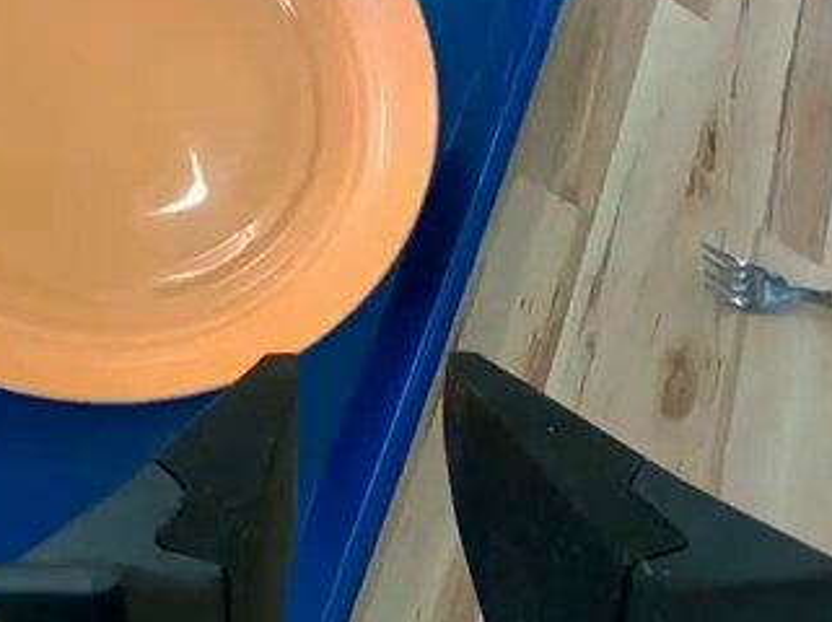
**State the lateral offset of the plate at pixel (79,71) with respect to the gripper tips. Answer in a sentence.**
In the left-right direction, the plate is displaced from the claw by 9.8 cm to the left.

**Along the gripper's pointing direction, how far is the fingertip plane from the plate? Answer in a sentence.**
The gripper's remaining advance to be level with the plate is 23.0 cm.

**Looking at the wrist camera feed, what's the up/down separation between the plate and the gripper's pointing line? Answer in a sentence.**
Seen from the wrist camera, the plate sits off the gripper axis vertically, at 1.0 cm up.

